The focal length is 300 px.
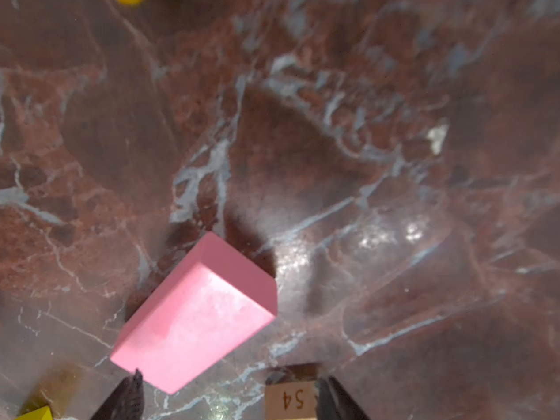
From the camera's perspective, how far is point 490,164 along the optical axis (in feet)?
0.275

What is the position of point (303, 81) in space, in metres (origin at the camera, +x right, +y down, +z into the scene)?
(0.005, -0.028, 0.072)

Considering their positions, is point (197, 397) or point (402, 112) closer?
point (402, 112)

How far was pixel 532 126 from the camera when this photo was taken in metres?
0.080

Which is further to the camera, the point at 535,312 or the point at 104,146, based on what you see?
the point at 535,312

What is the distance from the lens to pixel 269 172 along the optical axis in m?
0.082

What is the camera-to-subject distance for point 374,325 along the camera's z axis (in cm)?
11.2

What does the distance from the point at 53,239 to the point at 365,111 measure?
0.343ft

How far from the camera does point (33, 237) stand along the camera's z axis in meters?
0.091

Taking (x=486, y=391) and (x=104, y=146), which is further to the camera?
(x=486, y=391)

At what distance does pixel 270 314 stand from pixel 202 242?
28 mm

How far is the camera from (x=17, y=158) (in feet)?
0.253

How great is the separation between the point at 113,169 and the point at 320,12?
0.212 ft

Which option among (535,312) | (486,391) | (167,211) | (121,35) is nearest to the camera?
(121,35)

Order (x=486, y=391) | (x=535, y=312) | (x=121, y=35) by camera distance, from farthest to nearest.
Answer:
(x=486, y=391)
(x=535, y=312)
(x=121, y=35)

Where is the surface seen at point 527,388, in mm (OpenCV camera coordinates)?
(90, 62, 128)

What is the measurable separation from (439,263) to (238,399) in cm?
10.2

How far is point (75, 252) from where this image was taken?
0.310ft

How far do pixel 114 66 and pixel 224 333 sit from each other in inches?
3.00

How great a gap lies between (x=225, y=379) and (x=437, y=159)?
0.373 ft

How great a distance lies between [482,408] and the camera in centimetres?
13.5

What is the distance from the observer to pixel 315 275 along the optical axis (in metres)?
0.101

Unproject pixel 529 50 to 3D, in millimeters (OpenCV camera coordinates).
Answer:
(50, -30, 72)
